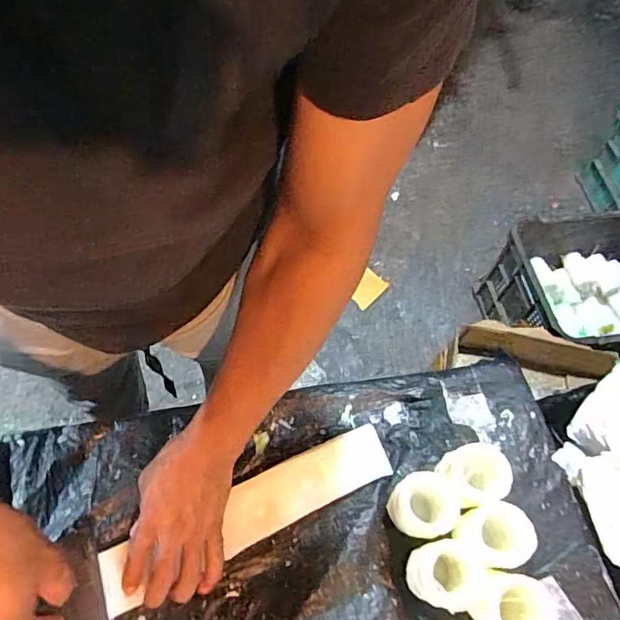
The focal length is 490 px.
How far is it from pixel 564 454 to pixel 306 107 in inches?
20.37

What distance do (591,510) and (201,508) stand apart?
0.414m

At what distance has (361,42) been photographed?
0.232m

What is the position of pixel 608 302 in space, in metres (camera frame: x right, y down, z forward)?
(0.900, -0.022, 1.520)

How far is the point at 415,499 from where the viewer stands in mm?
448

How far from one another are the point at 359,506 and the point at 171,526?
0.655 feet

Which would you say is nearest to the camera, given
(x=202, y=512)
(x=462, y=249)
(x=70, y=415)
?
(x=202, y=512)

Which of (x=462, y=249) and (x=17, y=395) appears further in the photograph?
(x=462, y=249)

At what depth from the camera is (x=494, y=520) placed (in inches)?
17.25

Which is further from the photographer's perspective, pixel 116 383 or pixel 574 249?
pixel 574 249

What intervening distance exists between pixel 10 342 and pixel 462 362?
986 millimetres

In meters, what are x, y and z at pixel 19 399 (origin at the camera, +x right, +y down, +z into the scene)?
(-0.786, 0.242, 1.317)

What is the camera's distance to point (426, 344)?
148.3 cm

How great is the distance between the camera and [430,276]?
1585mm

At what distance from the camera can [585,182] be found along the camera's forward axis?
193.1 cm

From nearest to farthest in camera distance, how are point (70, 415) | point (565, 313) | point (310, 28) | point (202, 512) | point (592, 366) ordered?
1. point (310, 28)
2. point (202, 512)
3. point (592, 366)
4. point (70, 415)
5. point (565, 313)

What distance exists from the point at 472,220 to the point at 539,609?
1507 mm

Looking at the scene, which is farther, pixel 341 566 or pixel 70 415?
pixel 70 415

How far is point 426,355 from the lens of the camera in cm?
145.7

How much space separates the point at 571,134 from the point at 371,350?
5.295 feet

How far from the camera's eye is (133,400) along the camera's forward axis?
3.326 ft

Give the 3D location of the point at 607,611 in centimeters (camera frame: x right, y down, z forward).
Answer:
(29.7, 30.2, 50.6)

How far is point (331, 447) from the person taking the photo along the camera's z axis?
1.796ft
